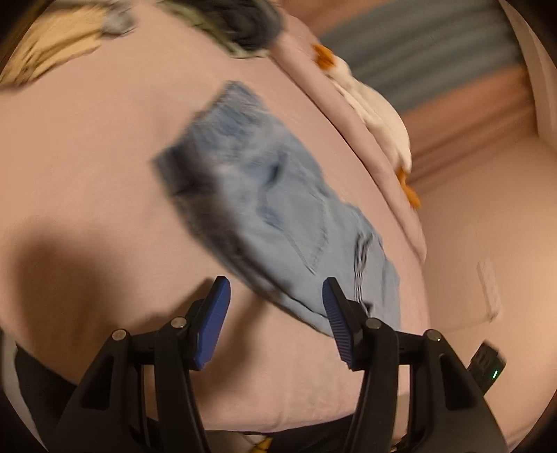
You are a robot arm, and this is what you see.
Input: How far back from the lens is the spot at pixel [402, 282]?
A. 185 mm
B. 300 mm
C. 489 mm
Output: C
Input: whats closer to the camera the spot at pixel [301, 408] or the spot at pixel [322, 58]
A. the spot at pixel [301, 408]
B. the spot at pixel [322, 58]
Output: A
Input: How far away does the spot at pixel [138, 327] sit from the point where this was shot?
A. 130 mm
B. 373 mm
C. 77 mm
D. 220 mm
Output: C
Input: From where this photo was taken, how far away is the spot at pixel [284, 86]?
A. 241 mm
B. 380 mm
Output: B
